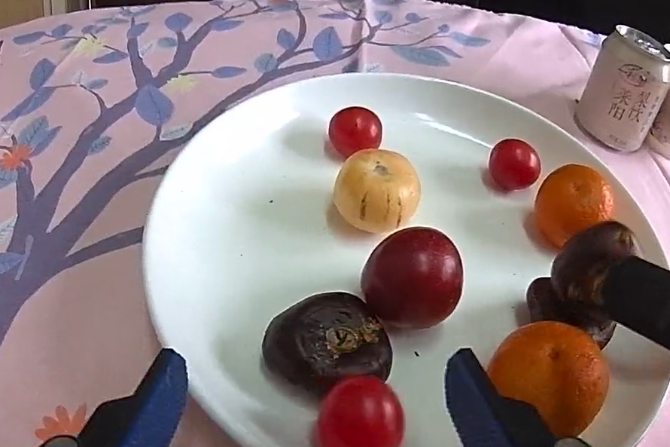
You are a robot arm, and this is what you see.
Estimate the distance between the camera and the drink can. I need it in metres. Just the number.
0.278

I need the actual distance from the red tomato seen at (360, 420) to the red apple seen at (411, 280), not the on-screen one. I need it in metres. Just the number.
0.056

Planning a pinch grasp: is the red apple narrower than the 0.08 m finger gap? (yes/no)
Yes.

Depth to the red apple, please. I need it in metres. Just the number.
0.168

